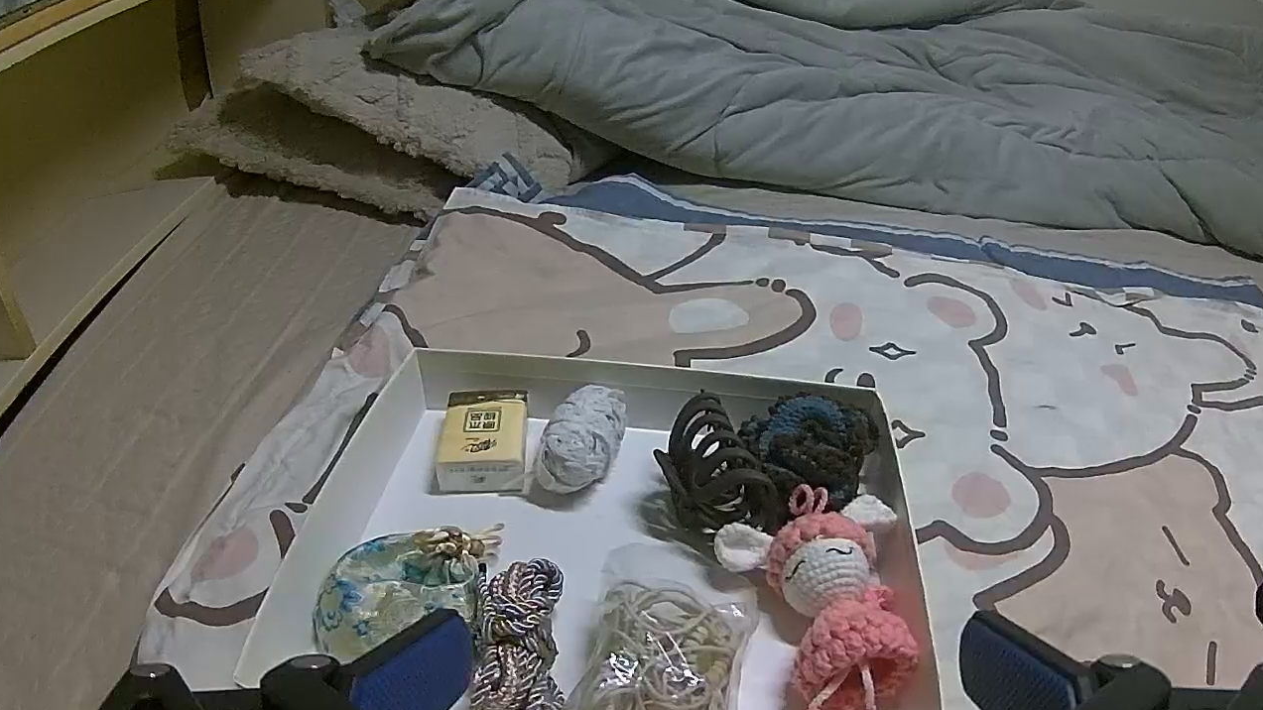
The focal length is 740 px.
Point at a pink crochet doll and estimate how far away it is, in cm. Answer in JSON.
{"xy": [837, 614], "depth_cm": 34.5}
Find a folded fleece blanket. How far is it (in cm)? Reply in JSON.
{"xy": [361, 128], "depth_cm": 66.5}
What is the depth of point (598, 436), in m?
0.436
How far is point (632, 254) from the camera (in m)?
0.652
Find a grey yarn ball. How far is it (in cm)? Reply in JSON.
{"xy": [581, 437], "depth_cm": 42.7}
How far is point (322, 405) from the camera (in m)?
0.456
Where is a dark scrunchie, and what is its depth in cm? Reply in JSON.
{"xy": [818, 435], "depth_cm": 43.2}
